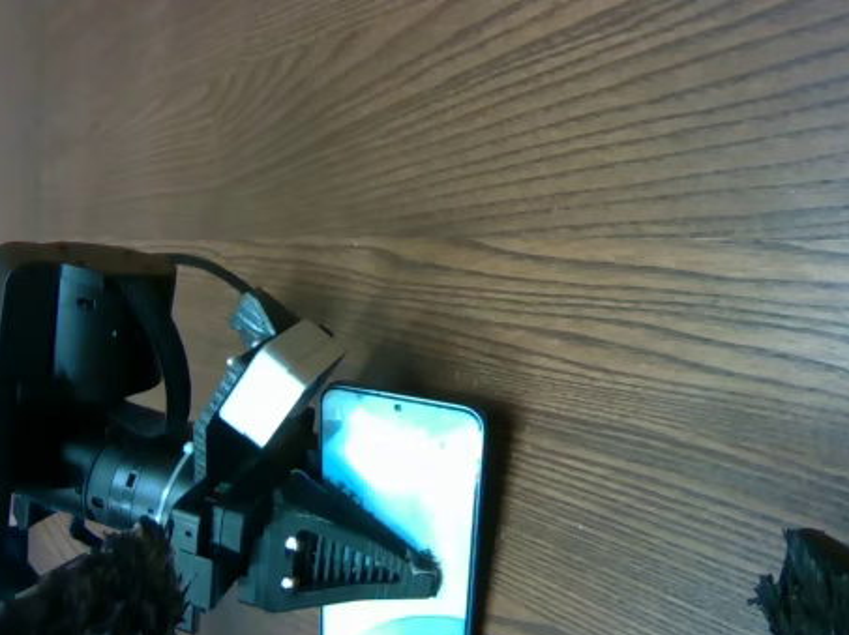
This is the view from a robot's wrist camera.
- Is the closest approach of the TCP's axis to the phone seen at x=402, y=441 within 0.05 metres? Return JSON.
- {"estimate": false}
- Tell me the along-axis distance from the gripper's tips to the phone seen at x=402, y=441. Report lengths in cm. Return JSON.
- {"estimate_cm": 15.3}
